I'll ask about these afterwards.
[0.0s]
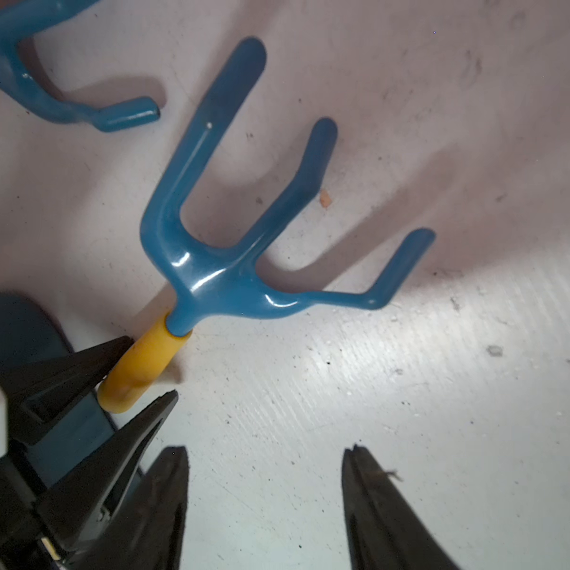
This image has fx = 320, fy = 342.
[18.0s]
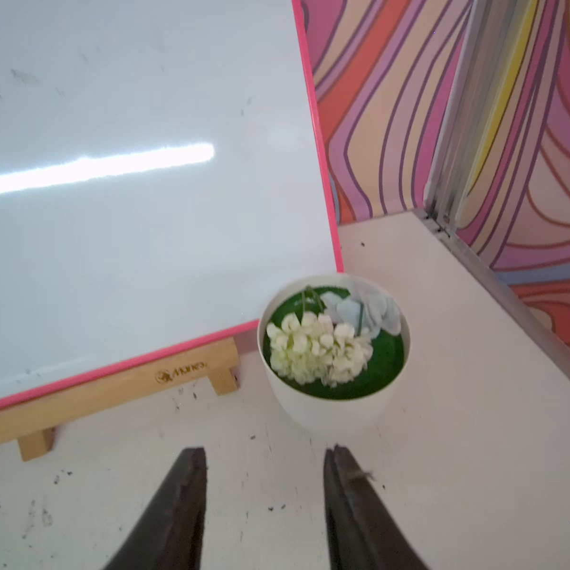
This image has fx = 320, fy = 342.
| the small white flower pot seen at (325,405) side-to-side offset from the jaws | 0.029 metres to the right |
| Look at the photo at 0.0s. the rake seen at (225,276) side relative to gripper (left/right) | left |
